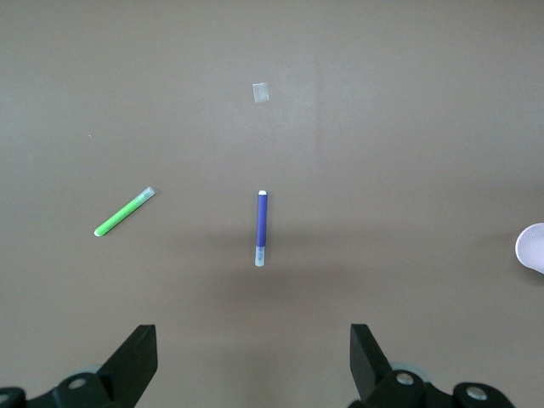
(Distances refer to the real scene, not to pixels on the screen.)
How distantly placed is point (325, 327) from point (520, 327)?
34.7 cm

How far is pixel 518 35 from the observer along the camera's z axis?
511mm

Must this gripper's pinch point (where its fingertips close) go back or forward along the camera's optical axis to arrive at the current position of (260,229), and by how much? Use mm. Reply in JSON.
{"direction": "forward", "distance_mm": 407}

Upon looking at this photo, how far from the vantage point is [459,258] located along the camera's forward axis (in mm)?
568

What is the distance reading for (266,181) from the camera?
1.844 ft

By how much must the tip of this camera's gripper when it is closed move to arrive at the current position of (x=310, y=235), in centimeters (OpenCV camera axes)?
(7.3, -1.5, 40.8)

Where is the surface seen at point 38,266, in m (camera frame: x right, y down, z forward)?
(-0.436, 0.109, 0.603)

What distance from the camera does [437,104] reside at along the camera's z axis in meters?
0.531

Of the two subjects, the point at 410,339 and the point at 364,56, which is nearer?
the point at 364,56

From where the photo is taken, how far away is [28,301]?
614 millimetres

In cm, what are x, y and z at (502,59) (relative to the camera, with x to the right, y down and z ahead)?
(36.1, -23.5, 51.7)

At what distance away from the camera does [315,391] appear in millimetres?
617

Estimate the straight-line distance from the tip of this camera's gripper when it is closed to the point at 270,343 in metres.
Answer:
0.481

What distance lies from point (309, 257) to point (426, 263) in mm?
203

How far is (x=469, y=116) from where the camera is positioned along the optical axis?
532mm

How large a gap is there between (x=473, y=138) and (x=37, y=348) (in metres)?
0.876

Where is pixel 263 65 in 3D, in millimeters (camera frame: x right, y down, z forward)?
(-17, -232, 534)

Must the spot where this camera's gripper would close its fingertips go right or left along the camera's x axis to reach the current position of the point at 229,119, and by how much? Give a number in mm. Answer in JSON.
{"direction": "left", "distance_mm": 64}

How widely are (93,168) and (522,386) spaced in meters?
0.863

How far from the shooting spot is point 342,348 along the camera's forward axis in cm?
60.1

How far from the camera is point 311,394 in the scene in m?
0.618

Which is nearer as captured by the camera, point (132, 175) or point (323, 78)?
point (323, 78)

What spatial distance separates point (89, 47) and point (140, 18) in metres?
0.099

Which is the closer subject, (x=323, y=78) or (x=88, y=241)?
(x=323, y=78)

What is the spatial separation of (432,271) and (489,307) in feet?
0.403
